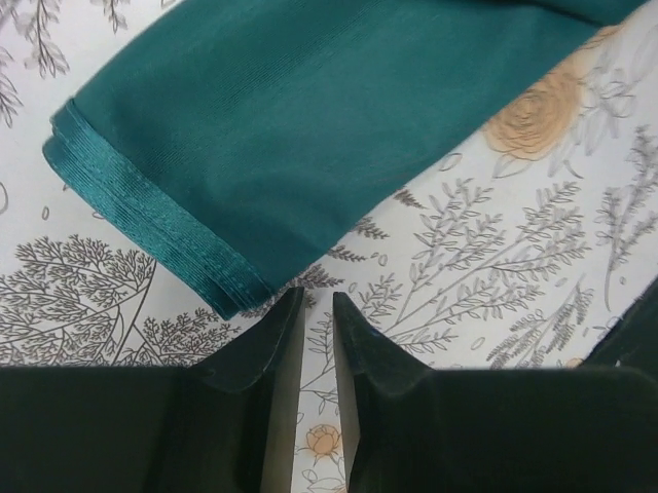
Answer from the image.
Q1. Can you measure the spot at (374, 103) to the spot at (437, 347)? [centimeters] A rough figure will do.
A1. approx. 11 centimetres

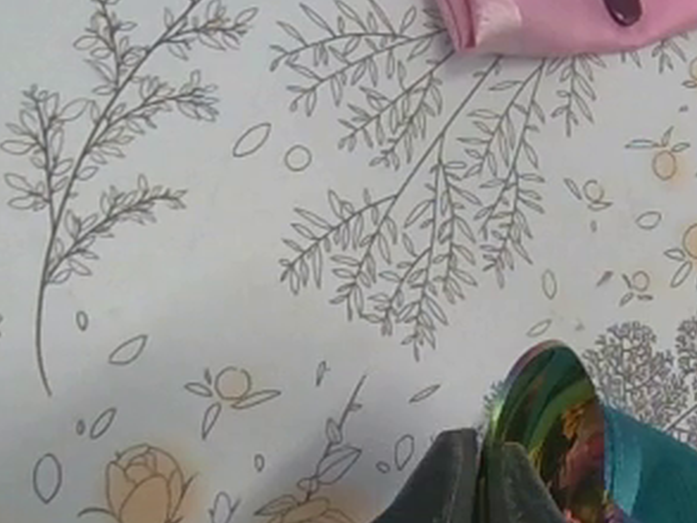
Q2. Can you measure the spot at (507, 448) to the spot at (384, 186)? [centimeters] A rough figure will do.
A2. approx. 11 centimetres

